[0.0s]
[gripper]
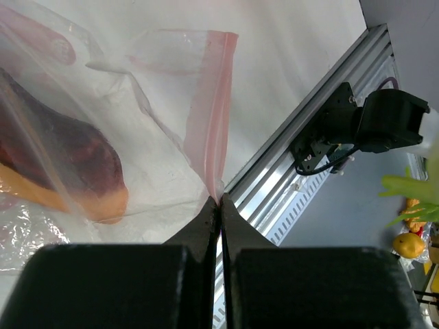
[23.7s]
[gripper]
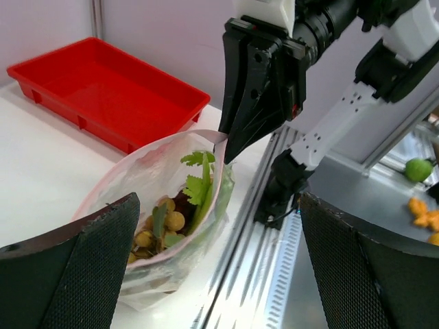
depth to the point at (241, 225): 61.8 cm
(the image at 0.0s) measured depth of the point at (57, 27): 25.0 cm
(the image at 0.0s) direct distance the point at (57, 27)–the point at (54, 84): 5.3 cm
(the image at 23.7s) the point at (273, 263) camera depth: 57.6 cm
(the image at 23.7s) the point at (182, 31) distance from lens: 84.2 cm
